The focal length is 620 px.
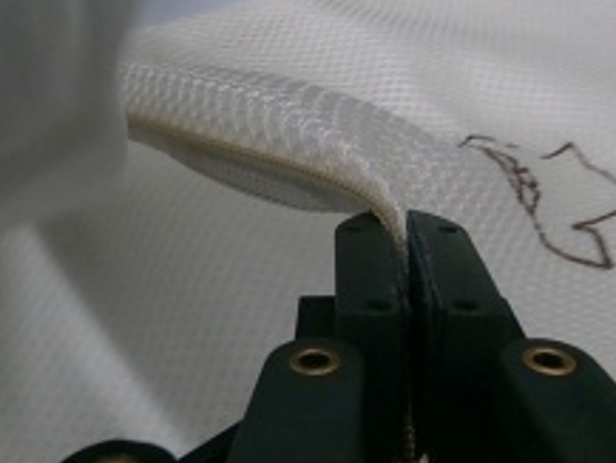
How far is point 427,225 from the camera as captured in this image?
10.2 centimetres

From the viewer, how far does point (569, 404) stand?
0.197ft

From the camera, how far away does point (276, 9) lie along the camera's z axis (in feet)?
0.924

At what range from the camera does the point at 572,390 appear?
0.063 meters

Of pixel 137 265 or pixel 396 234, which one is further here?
pixel 137 265

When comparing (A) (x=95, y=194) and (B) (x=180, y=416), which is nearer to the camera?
(B) (x=180, y=416)

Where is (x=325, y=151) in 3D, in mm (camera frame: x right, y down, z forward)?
(4, -17, 132)

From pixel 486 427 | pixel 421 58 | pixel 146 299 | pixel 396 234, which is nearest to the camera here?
pixel 486 427

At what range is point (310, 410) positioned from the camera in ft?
0.205

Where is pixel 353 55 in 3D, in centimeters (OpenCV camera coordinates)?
(1.9, -7.1, 24.9)

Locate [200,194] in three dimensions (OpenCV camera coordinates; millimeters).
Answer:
(-31, -11, 184)

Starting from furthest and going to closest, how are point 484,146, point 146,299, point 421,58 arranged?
point 421,58, point 484,146, point 146,299

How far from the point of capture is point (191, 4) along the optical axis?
0.289 metres

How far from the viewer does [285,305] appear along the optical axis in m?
0.162

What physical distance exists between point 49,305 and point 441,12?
19.9cm

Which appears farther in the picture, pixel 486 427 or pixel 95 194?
pixel 95 194

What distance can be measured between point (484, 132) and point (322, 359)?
6.45 inches

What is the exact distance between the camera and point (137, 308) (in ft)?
0.542

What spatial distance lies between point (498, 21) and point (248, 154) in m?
0.167

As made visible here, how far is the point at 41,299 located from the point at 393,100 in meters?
0.136

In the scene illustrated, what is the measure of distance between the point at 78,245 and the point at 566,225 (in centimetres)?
14.7

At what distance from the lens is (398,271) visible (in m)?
0.094

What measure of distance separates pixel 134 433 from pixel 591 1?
0.255 m
